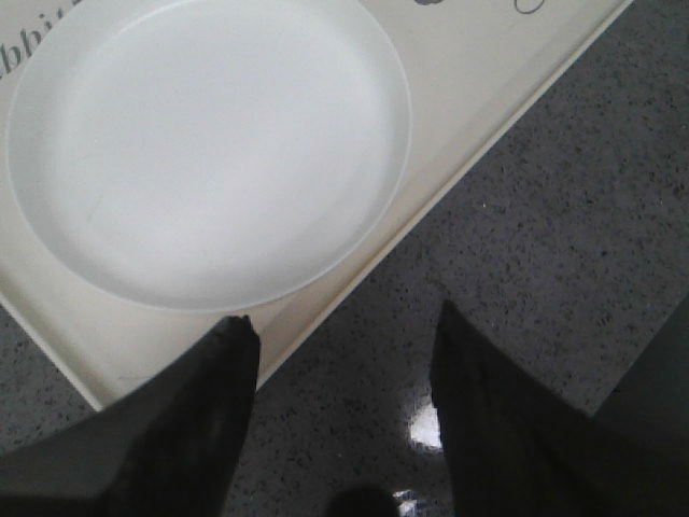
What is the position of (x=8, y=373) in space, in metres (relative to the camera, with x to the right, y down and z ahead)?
(-0.145, 0.060, 0.229)

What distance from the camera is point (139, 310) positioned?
0.234m

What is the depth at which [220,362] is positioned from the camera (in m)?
0.098

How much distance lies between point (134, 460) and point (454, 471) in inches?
2.65

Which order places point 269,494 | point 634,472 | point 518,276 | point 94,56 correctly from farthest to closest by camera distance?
point 94,56
point 518,276
point 269,494
point 634,472

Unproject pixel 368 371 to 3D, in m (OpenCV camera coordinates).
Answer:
(0.010, 0.059, 0.228)

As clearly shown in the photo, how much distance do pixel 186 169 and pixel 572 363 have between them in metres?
0.195

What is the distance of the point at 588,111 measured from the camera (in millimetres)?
266

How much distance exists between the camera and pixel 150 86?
0.874 ft

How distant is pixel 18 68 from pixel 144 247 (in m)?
0.123

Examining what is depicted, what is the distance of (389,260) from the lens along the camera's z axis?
243 millimetres

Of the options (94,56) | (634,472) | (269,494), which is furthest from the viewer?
(94,56)

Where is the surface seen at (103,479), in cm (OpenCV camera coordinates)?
(-2.8, 2.8, 6.2)

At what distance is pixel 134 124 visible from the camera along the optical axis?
26.0cm

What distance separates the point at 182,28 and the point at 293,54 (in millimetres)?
60

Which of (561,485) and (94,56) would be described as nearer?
(561,485)

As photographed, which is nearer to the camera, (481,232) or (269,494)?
(269,494)

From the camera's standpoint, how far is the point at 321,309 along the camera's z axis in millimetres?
231

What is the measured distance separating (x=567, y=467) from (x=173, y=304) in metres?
0.184

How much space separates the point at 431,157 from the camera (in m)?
0.256

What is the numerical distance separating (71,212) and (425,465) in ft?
0.626

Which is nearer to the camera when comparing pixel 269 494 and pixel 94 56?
pixel 269 494

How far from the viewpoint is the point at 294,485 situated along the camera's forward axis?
0.215 metres
